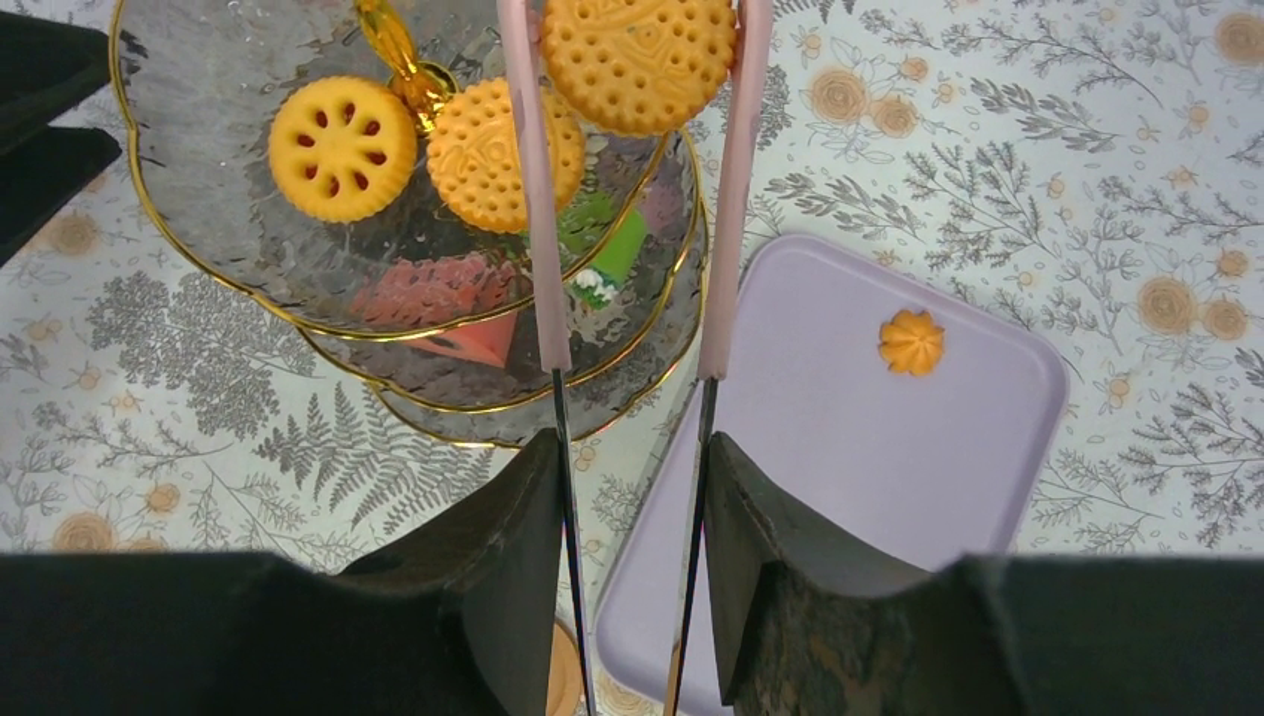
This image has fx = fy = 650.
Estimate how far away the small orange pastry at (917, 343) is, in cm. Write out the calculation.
True span ≈ 3.9 cm
Endpoints: (880, 343), (942, 343)
Span in pixels = 942 - 880 = 62 px
Distance = focal length * true span / span in pixels = 650 * 3.9 / 62 = 40.9 cm
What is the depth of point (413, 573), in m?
0.068
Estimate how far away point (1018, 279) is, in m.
0.430
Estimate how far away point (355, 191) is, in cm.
19.3
